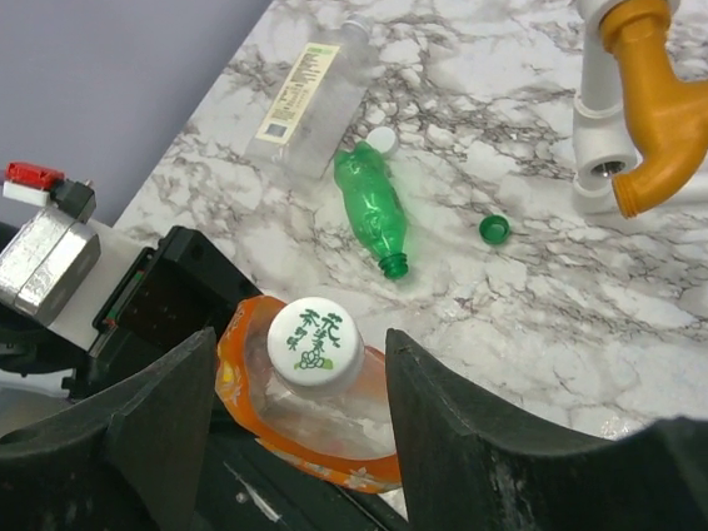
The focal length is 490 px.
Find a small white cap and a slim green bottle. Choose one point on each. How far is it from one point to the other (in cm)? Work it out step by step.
Small white cap: pixel (315, 346), depth ≈ 15.1 cm
Slim green bottle: pixel (377, 217), depth ≈ 52.5 cm
Difference across the image ≈ 10.7 cm
Depth difference = 52.5 − 15.1 = 37.4 cm
Total distance = √(difference across the image² + depth difference²) = √(10.7² + 37.4²) = 38.9 cm
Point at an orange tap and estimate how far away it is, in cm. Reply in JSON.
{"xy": [668, 110], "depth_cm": 20.1}
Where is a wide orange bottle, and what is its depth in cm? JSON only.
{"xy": [302, 381], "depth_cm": 14.9}
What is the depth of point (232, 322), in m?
0.227
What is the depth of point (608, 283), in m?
0.462
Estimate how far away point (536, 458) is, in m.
0.044
